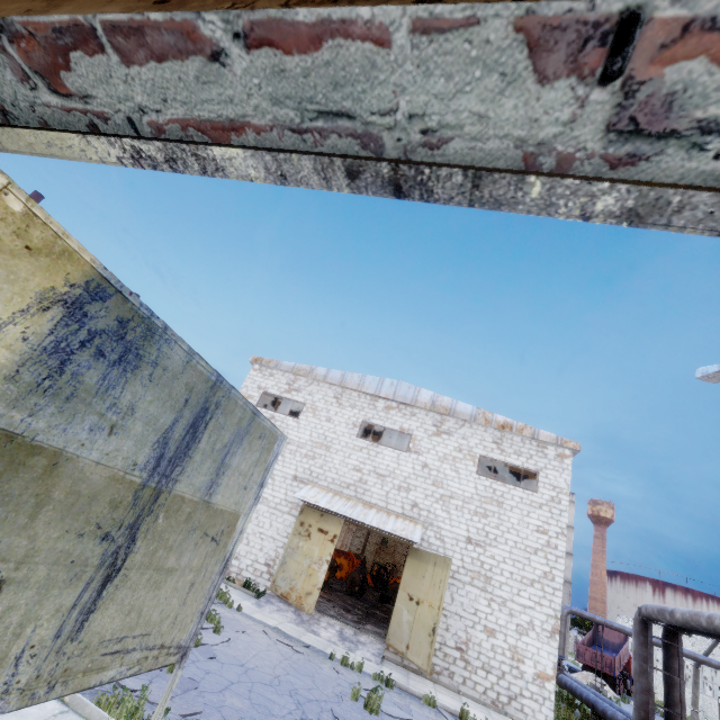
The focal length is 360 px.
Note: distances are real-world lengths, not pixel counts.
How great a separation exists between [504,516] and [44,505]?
61.2ft

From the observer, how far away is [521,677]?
46.1ft

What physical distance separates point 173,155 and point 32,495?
1523 mm

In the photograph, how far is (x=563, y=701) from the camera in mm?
19781

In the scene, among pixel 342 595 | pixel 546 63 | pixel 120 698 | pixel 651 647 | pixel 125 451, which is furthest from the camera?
pixel 342 595

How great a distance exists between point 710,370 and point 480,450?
10.8 m

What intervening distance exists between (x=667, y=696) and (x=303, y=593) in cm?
1439

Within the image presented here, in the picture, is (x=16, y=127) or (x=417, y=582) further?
(x=417, y=582)

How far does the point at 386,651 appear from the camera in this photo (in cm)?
1495

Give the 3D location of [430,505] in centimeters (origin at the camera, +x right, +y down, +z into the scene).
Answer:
(343, 710, 1755)

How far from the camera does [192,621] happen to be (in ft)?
8.66

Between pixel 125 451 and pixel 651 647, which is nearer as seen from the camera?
pixel 125 451

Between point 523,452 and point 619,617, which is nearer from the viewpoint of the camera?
point 523,452

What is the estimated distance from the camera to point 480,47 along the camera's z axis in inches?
21.8

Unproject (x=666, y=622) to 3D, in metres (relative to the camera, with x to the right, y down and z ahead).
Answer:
(11.31, 9.69, 13.28)

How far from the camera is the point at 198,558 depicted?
8.42ft

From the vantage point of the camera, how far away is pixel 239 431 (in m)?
2.72

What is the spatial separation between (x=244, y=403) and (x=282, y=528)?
682 inches

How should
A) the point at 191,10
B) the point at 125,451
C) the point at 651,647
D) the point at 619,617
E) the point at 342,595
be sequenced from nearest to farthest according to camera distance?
the point at 191,10 → the point at 125,451 → the point at 651,647 → the point at 342,595 → the point at 619,617

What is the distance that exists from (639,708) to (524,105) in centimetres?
2116

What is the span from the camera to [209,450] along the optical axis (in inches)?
96.9

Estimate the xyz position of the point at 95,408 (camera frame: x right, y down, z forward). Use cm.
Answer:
(-123, 23, 168)

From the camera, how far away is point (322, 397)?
2116 cm
